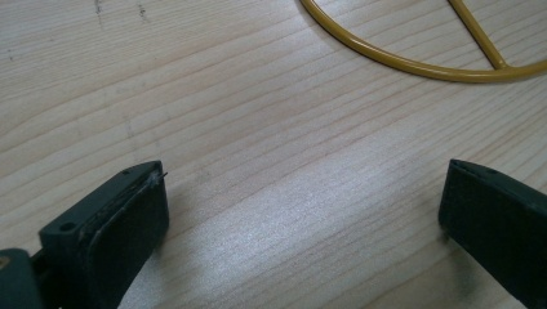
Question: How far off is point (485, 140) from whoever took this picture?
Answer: 0.123 meters

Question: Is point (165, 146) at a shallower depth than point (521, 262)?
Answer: No

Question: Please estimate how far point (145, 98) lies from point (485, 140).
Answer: 0.157 meters

